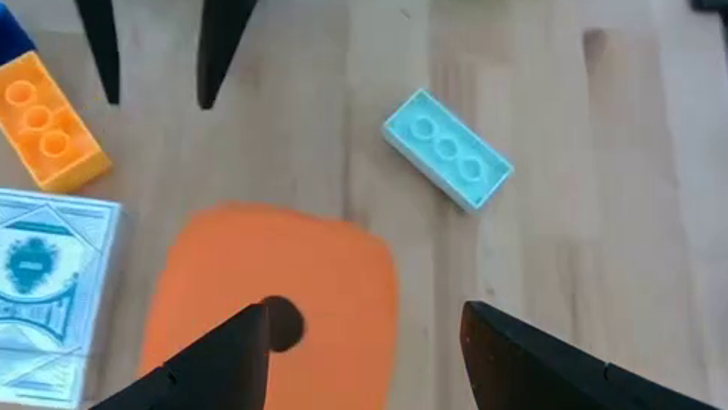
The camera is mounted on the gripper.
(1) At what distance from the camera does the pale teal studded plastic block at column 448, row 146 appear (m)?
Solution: 0.254
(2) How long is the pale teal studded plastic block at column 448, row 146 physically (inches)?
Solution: 2.6
